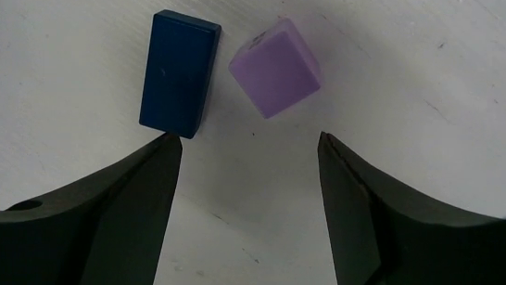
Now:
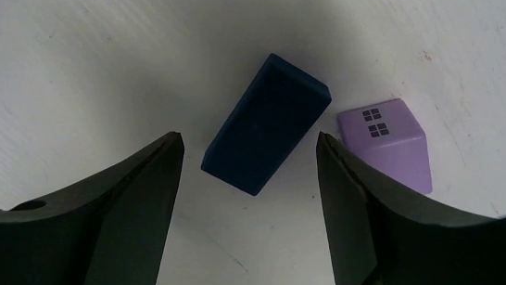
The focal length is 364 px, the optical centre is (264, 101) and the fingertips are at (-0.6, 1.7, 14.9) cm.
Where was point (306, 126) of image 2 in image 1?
[209, 63]
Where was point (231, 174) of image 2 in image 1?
[164, 122]
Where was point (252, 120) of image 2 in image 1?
[161, 68]
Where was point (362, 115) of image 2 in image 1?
[253, 41]
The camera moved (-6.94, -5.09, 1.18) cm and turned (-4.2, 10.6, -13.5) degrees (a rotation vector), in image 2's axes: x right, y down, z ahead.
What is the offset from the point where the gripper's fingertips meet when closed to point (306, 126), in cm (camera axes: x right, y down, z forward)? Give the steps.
Same point in image 1: (209, 63)
Lens distortion: small
Without the rotation = (209, 63) rotated by (4.2, -10.6, 13.5) degrees = (151, 13)
Disparity in x = 151 - 306 = -155 px
Pixels from centre = 151 - 264 = -113 px
Depth = (focal length × move right - pixels from centre × move ahead) / disparity = (364 × (-6.94) - (-113) × 1.18) / (-155) = (-2526.16 - (-133.34)) / (-155) = -2392.82 / (-155) = 15.4 cm
Right of the camera = (x - centre x) × depth / focal length = (306 - 264) × 15.4 / 364 = 1.8 cm
Down from the camera = (y - centre y) × depth / focal length = (126 - 101) × 15.4 / 364 = 1.1 cm
Offset = (right, down, depth) - fingertips = (1.8, 1.1, 15.4) - (-0.6, 1.7, 14.9) = (2.4, -0.6, 0.5) cm
Between the fingers? maybe
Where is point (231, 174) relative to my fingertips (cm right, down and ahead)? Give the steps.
Same point in image 1: (164, 122)
Lens distortion: small
Without the rotation = (164, 122) rotated by (4.2, -10.6, 13.5) degrees = (88, 62)
Disparity in x = 88 - 231 = -143 px
Pixels from centre = 88 - 264 = -176 px
Depth = (focal length × move right - pixels from centre × move ahead) / disparity = (364 × (-6.94) - (-176) × 1.18) / (-143) = (-2526.16 - (-207.68)) / (-143) = -2318.48 / (-143) = 16.2 cm
Right of the camera = (x - centre x) × depth / focal length = (231 - 264) × 16.2 / 364 = -1.5 cm
Down from the camera = (y - centre y) × depth / focal length = (174 - 101) × 16.2 / 364 = 3.2 cm
Offset = (right, down, depth) - fingertips = (-1.5, 3.2, 16.2) - (-0.6, 1.7, 14.9) = (-0.9, 1.5, 1.3) cm
Between the fingers? no
